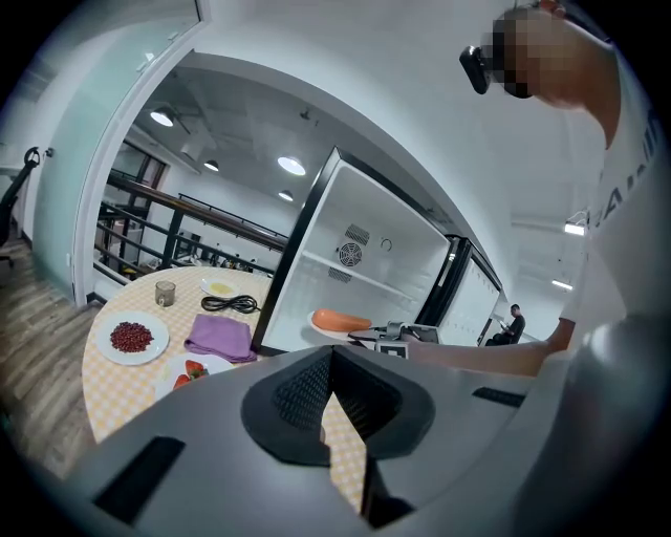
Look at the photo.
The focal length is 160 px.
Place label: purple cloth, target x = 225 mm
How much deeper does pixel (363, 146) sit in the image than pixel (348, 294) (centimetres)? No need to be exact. It's 174 centimetres deeper.
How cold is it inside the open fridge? I can't tell the fridge's temperature from the photo.
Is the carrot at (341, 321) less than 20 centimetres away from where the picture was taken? no
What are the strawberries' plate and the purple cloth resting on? They are on a table covered with a yellow and white cloth.
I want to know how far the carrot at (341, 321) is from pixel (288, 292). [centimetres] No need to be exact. It comes to 21 centimetres.
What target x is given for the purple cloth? The target x for the purple cloth is 225 mm.
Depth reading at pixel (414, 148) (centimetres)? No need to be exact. Estimated at 112 centimetres.
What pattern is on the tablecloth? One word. Checkered
